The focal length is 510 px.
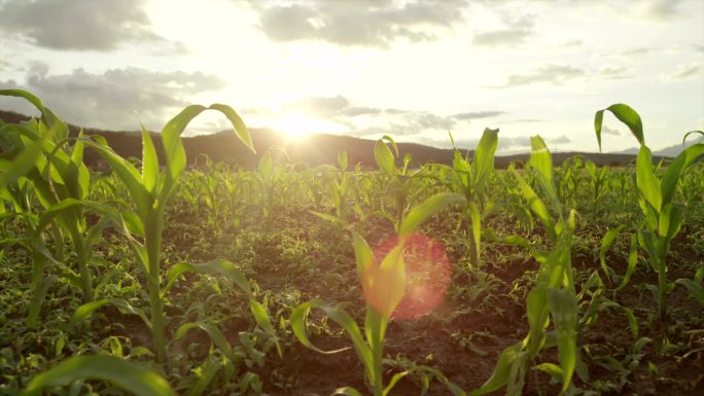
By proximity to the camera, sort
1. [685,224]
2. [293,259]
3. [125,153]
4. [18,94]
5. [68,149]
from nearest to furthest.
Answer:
[18,94] < [68,149] < [293,259] < [685,224] < [125,153]

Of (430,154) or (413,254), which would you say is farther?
(430,154)

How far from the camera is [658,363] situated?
2.03 metres

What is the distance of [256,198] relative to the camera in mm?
5234

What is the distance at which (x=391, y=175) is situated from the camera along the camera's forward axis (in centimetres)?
369

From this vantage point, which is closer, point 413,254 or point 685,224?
point 413,254

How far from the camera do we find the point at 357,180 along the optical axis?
417cm

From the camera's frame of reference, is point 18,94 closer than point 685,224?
Yes

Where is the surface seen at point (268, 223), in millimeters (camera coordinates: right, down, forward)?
(-679, 208, 4168)

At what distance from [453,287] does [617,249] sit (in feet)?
4.14

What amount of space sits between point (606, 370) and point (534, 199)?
0.76 metres

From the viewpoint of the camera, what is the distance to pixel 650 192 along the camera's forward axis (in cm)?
225

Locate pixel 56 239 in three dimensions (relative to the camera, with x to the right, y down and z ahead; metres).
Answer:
(-1.54, 0.21, 2.67)

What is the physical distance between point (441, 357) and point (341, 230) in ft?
5.74

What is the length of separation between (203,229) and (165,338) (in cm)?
208

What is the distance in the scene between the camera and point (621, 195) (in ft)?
16.1

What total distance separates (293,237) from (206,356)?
1718 millimetres

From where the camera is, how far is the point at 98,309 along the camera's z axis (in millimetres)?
2488

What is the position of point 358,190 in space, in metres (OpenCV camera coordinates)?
(0.06, -0.06, 4.55)

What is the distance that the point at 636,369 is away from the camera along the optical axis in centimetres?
200

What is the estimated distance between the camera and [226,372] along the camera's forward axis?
1838 mm

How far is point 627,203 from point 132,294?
13.3 feet

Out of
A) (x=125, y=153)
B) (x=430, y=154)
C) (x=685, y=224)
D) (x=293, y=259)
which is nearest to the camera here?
(x=293, y=259)
